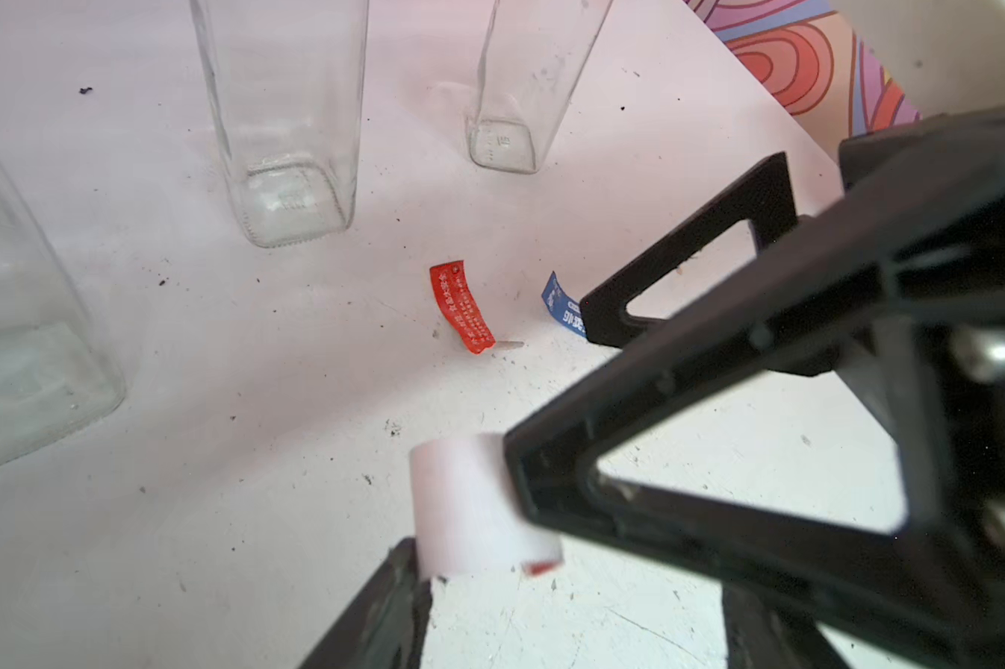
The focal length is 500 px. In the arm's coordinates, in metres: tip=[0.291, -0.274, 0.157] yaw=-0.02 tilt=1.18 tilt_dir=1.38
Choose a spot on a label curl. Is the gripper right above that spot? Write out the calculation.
Label curl: at (480, 508)
Where the gripper would land: (568, 565)
Offset right in the picture ≈ -0.020 m
Offset up in the picture ≈ 0.006 m
Picture right, in the arm's axes = (cos(yaw), sin(yaw)) = (cos(-0.02), sin(-0.02)) = (1.000, -0.020)
Picture up, in the arm's axes = (-sin(yaw), cos(yaw)) = (0.020, 1.000)
Move = offset right × picture right + offset up × picture up = -0.020 × (1.000, -0.020) + 0.006 × (0.020, 1.000) = (-0.020, 0.006) m
Goal = tip + move = (0.291, -0.274) + (-0.020, 0.006) = (0.271, -0.268) m
Length of the move = √((-0.020)² + 0.006²) = 0.021 m
Lined up (within 0.02 m)? 0.021 ≥ 0.02, so no
